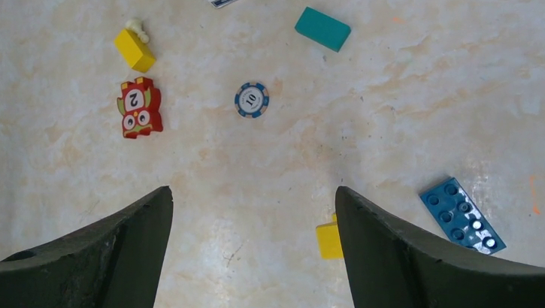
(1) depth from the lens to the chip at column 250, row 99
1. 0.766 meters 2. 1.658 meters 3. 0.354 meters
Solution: 3.
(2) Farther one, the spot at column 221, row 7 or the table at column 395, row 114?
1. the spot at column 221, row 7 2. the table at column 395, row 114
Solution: 1.
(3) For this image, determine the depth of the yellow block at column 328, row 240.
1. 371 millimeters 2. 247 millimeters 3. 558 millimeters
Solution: 2.
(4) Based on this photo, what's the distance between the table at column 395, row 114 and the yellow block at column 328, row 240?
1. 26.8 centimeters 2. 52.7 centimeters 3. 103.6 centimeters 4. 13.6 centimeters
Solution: 4.
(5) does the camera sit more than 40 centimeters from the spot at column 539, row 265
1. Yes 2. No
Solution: 2.
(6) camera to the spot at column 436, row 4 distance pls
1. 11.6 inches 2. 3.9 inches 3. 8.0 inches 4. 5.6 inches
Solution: 1.
